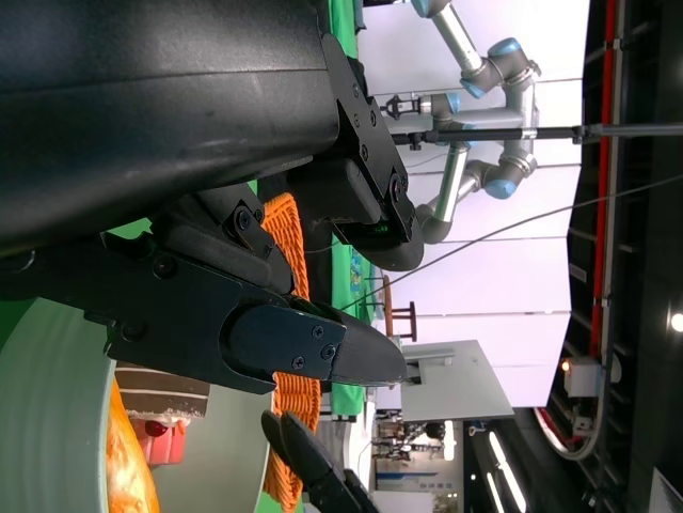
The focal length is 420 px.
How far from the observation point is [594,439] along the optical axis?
4.690m

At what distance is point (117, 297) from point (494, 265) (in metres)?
2.324

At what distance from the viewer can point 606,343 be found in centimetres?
459.4

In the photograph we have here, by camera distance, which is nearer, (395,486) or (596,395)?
(596,395)

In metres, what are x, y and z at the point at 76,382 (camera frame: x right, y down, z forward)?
(-0.096, 0.044, 0.147)

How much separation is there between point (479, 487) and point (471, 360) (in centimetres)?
533.4

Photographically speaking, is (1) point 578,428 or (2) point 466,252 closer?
(2) point 466,252

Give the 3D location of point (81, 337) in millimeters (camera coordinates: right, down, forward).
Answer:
(-100, 30, 156)

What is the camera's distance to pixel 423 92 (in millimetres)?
2035

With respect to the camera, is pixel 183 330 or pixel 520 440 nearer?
pixel 183 330

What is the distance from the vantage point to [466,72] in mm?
1647

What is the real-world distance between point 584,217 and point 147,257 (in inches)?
244.19

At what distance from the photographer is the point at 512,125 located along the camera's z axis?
1724mm

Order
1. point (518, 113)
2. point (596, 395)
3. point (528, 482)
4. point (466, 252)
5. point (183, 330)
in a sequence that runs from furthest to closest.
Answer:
point (528, 482), point (596, 395), point (466, 252), point (518, 113), point (183, 330)

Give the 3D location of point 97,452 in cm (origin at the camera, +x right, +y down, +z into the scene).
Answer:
(-8.6, 6.7, 14.2)

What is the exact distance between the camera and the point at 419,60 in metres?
1.975

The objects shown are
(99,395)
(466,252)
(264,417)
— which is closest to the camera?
(99,395)

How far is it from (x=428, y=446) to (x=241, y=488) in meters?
6.330

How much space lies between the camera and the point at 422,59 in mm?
1972

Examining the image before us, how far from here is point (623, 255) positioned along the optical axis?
4.417m

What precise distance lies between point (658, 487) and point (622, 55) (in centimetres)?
394.6

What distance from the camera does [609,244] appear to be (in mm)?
4448

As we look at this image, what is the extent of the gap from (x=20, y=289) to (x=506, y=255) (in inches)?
92.71
